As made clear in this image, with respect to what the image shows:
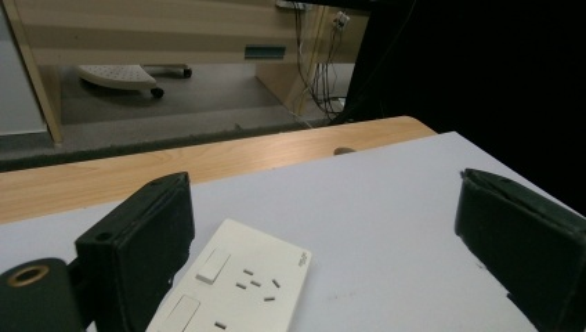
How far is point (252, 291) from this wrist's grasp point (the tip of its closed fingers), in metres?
0.144

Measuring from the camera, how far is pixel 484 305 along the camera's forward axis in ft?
0.928

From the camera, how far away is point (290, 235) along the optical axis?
0.991 ft

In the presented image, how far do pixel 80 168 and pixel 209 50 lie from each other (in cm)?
116.0

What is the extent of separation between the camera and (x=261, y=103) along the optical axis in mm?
1900

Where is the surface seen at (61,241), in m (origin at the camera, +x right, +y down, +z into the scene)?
(-0.194, 0.063, 0.249)

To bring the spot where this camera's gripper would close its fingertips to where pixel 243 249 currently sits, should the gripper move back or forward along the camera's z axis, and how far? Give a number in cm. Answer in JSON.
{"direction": "forward", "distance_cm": 13.6}

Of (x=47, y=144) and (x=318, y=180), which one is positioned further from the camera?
(x=47, y=144)

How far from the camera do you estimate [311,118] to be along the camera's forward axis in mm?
1871

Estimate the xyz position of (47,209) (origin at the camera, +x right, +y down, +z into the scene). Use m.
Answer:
(-0.244, 0.043, 0.295)

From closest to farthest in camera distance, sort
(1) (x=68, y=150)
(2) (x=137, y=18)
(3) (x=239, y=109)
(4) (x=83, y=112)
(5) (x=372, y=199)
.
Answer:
(5) (x=372, y=199)
(2) (x=137, y=18)
(1) (x=68, y=150)
(4) (x=83, y=112)
(3) (x=239, y=109)

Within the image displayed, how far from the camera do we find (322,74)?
1743 mm

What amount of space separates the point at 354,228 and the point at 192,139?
1.284 metres

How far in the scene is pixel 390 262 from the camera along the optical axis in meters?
0.301

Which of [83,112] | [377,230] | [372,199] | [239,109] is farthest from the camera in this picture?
[239,109]

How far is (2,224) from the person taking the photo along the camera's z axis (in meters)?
0.250

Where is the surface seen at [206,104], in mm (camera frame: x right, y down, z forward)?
(-508, -361, 1755)

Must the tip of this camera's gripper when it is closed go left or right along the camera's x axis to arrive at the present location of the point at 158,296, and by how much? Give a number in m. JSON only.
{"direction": "left", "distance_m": 0.042}

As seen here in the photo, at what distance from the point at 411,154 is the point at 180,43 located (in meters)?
1.172

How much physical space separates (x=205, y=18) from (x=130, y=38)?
0.309 meters

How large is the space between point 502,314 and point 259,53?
4.742ft

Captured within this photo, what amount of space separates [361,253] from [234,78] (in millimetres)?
2005

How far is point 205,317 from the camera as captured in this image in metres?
0.201

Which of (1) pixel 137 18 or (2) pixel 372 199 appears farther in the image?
(1) pixel 137 18

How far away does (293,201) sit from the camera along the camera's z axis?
13.45 inches

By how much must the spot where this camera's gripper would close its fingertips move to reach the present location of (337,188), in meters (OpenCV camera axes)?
(0.046, 0.021, 0.261)

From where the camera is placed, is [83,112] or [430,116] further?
[83,112]
